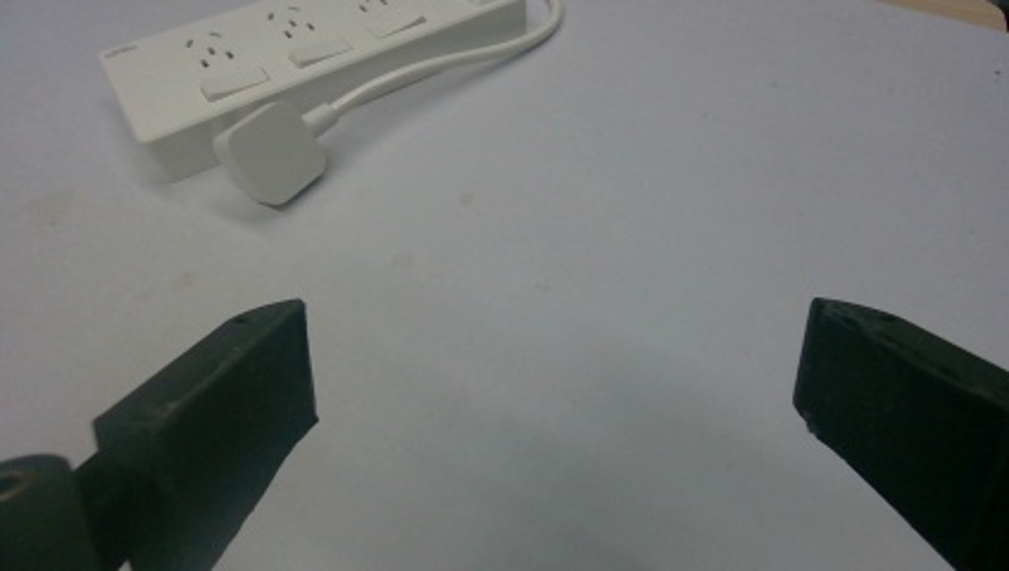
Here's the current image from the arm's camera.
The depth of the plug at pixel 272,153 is 220 millimeters.
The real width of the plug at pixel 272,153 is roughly 39 millimeters.
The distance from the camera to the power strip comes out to 259 millimeters.
